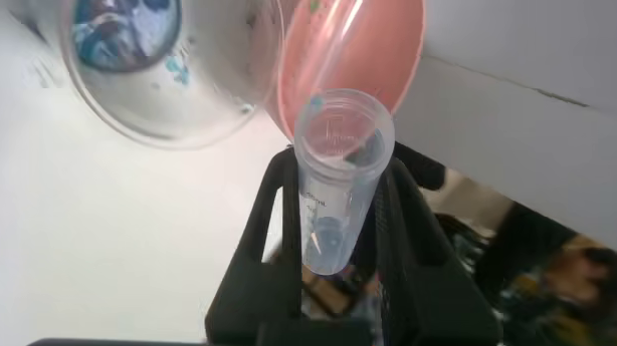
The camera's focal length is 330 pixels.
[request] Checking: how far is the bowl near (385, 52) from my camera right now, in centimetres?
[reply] Looks like 28.5 cm.
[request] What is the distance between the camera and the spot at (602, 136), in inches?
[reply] It's roughly 13.3 in from the lens.
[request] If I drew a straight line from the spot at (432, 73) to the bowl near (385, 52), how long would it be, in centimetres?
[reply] That's roughly 20.0 cm.
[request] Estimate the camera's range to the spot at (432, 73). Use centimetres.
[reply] Roughly 45.2 cm.
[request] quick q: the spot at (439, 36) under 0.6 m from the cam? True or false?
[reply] true
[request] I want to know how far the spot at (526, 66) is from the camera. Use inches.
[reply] 12.9 in from the camera.
